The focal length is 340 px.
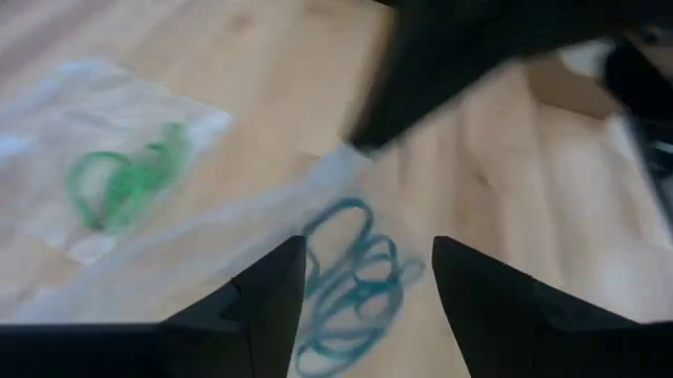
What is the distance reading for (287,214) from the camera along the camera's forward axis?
26.8cm

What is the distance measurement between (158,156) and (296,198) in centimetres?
11.4

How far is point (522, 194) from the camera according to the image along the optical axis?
0.34 metres

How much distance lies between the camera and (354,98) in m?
0.36

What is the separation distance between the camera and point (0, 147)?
246 millimetres

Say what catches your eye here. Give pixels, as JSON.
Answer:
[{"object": "teal rubber bands", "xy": [347, 277]}]

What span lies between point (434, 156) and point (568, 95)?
227mm

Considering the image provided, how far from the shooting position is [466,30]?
0.275 feet

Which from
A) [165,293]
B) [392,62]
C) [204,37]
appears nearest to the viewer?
[392,62]

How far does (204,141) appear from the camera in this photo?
0.944ft

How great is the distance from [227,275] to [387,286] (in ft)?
0.38

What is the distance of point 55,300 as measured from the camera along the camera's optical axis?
0.20 meters

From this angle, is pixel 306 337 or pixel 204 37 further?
pixel 204 37

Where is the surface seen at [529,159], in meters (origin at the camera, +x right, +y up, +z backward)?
(0.210, 0.037, -0.374)

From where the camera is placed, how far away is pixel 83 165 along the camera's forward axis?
25.2cm

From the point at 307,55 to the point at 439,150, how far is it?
0.600 ft

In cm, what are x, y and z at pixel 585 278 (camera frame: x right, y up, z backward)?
(21.8, -7.7, -30.0)

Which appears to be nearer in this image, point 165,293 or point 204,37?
point 165,293
